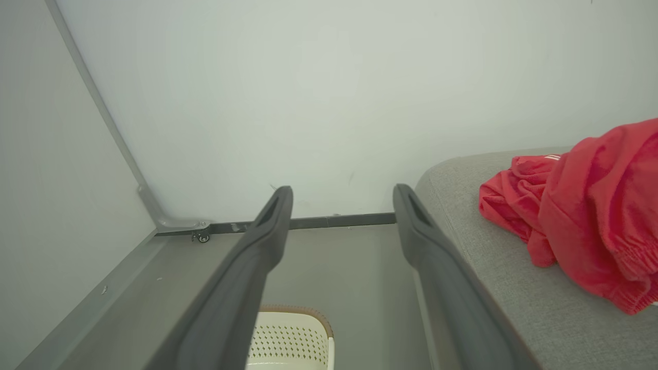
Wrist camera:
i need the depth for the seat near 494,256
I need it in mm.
That's 303 millimetres.
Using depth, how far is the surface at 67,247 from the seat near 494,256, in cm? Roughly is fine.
Approximately 103 centimetres.
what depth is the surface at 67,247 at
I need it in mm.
Roughly 697 millimetres from the viewpoint.
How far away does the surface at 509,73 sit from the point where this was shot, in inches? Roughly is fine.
25 inches from the camera.
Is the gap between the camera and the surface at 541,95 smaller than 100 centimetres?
Yes
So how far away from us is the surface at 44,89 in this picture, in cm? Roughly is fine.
67 centimetres, roughly.
